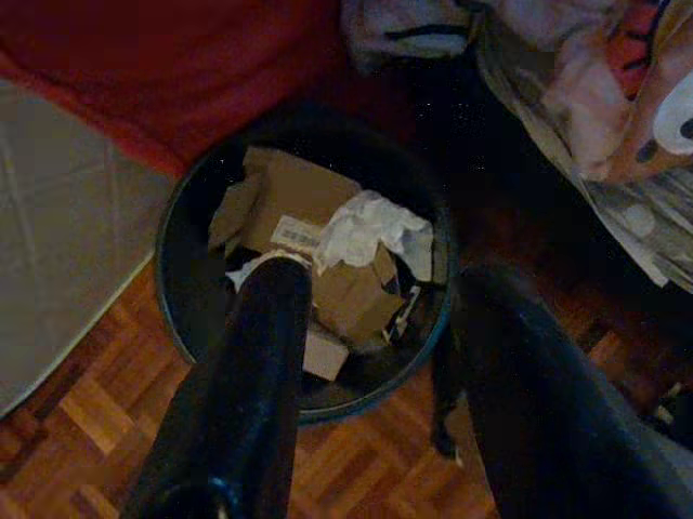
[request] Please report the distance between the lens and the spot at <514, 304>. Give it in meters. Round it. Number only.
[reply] 0.08
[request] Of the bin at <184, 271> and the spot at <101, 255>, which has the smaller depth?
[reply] bin at <184, 271>
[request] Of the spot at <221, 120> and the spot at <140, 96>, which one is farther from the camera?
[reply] spot at <221, 120>
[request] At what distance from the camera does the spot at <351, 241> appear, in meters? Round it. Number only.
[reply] 0.40
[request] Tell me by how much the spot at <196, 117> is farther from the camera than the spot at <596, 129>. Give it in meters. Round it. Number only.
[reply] 0.08
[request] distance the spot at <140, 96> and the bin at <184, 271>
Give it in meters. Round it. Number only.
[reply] 0.19
